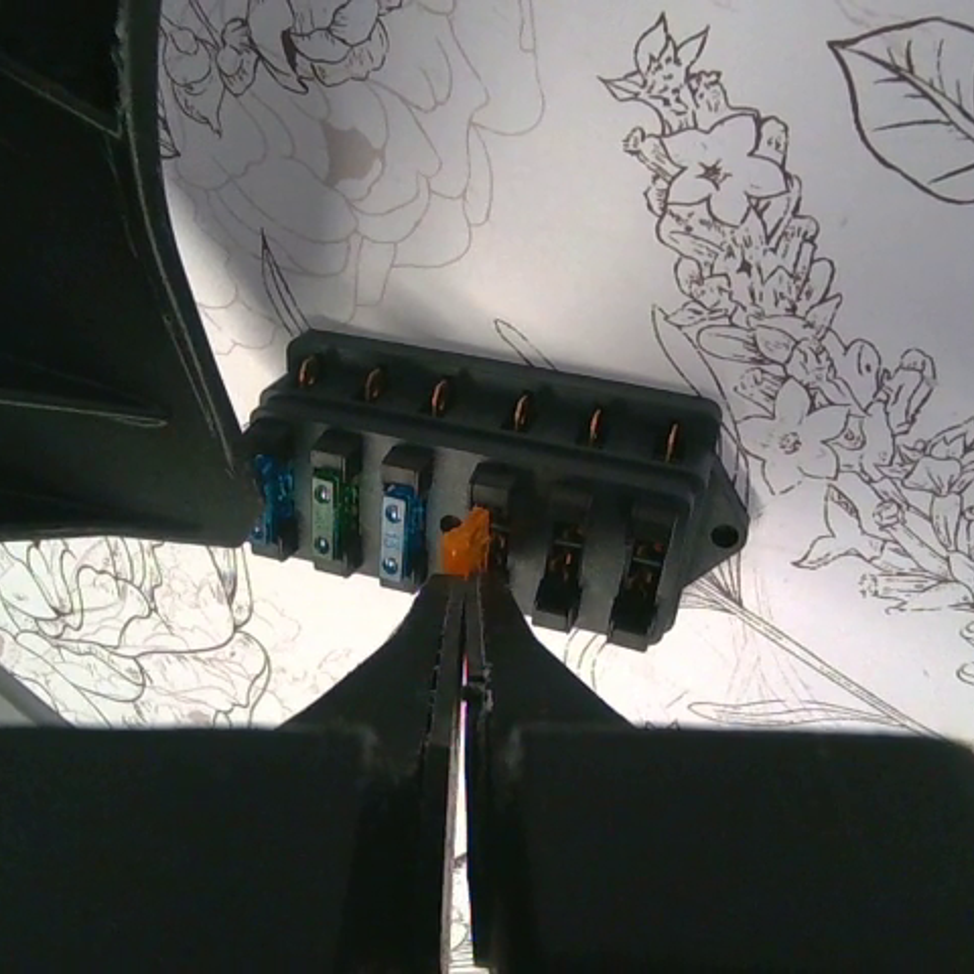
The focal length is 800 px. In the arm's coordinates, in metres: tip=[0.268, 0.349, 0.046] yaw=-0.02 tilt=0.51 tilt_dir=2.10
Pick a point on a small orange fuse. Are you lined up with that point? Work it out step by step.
Small orange fuse: at (465, 546)
Spot straight below the gripper: (501, 494)
Error right in the image: about 0.003 m
Error up in the image: about 0.008 m (as if seen from straight overhead; perspective puts the point's pixel below the landing spot)
Image right, in the arm's axes = (cos(yaw), sin(yaw)) = (cos(-0.02), sin(-0.02)) = (1.000, -0.020)
Image up, in the arm's axes = (-sin(yaw), cos(yaw)) = (0.020, 1.000)
Move = error right * image right + error up * image up = 0.003 * (1.000, -0.020) + 0.008 * (0.020, 1.000) = (0.003, 0.008) m
New position = tip + move = (0.268, 0.349) + (0.003, 0.008) = (0.271, 0.357) m
Distance to move = sqrt(0.003^2 + 0.008^2) = 0.009 m
Lined up (within 0.02 m)? 0.009 < 0.02, so yes
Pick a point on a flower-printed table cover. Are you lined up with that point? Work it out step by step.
Flower-printed table cover: at (826, 218)
Spot straight below the gripper: (501, 494)
Error right in the image: about 0.059 m
Error up in the image: about 0.064 m
Image right, in the arm's axes = (cos(yaw), sin(yaw)) = (cos(-0.02), sin(-0.02)) = (1.000, -0.020)
Image up, in the arm's axes = (-sin(yaw), cos(yaw)) = (0.020, 1.000)
Move = error right * image right + error up * image up = 0.059 * (1.000, -0.020) + 0.064 * (0.020, 1.000) = (0.060, 0.063) m
New position = tip + move = (0.268, 0.349) + (0.060, 0.063) = (0.328, 0.412) m
Distance to move = sqrt(0.060^2 + 0.063^2) = 0.087 m
Lined up (within 0.02 m)? 0.087 >= 0.02, so no
